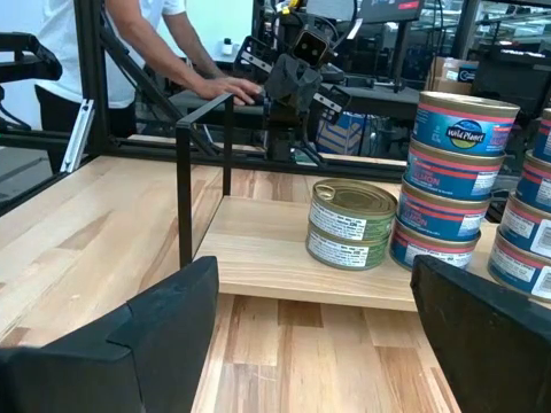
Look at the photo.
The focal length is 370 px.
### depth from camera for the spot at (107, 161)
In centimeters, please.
73.1 cm or so.

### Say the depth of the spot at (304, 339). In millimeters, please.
It's about 334 mm away.

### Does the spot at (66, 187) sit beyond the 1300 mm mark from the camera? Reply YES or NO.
NO.

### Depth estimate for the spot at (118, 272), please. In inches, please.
15.7 in.

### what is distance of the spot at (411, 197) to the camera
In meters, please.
0.350 m or so.

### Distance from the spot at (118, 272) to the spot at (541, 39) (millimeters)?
Close to 4093 mm.

